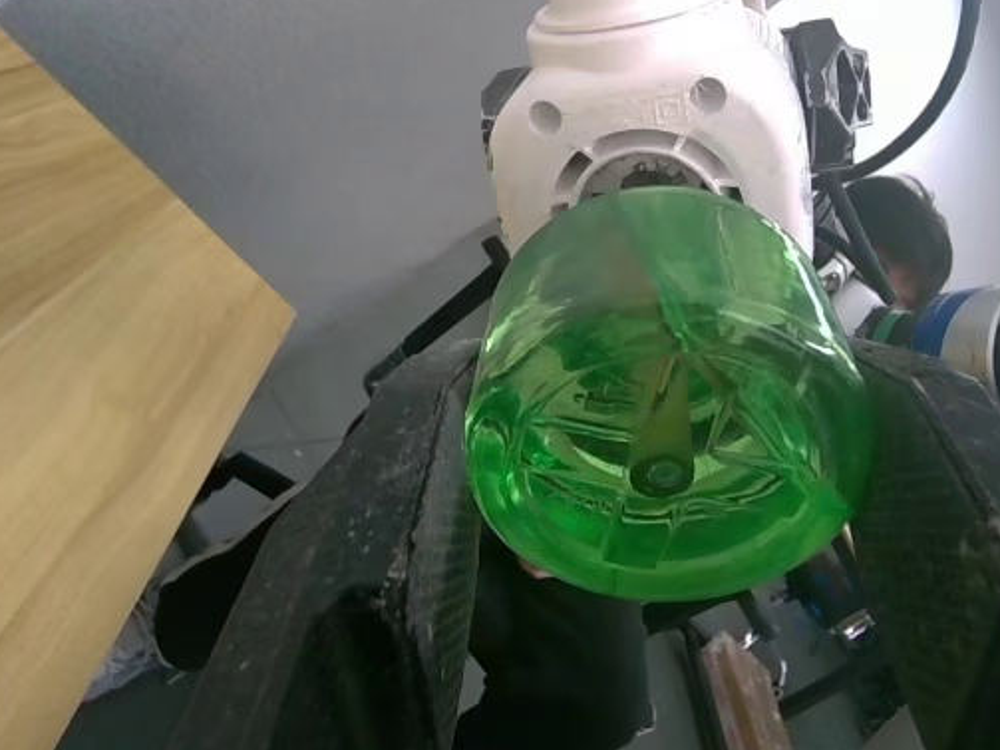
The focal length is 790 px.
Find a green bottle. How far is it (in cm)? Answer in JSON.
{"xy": [668, 424], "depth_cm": 8.0}
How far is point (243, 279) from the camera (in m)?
0.494
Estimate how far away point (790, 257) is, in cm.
9.1
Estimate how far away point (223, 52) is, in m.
0.713
